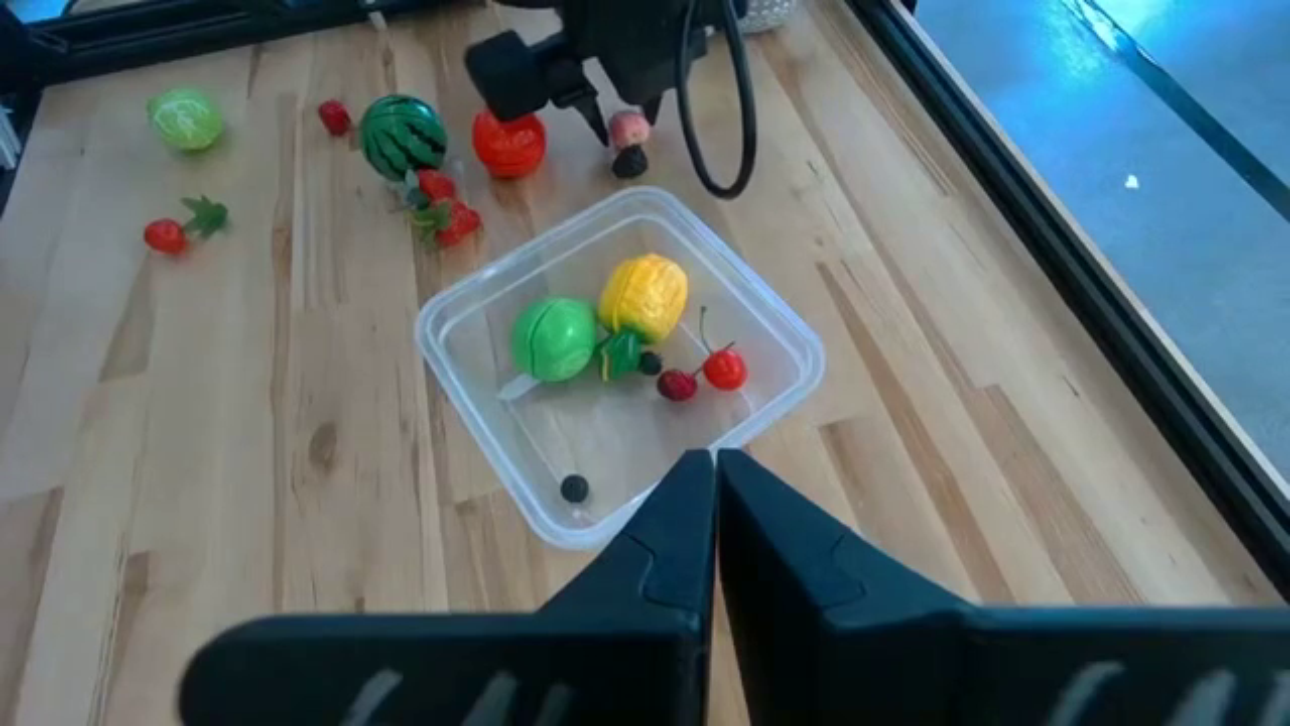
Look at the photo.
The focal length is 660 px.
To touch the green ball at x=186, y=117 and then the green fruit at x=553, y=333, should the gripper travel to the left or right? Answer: right
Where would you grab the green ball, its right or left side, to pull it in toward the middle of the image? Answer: right
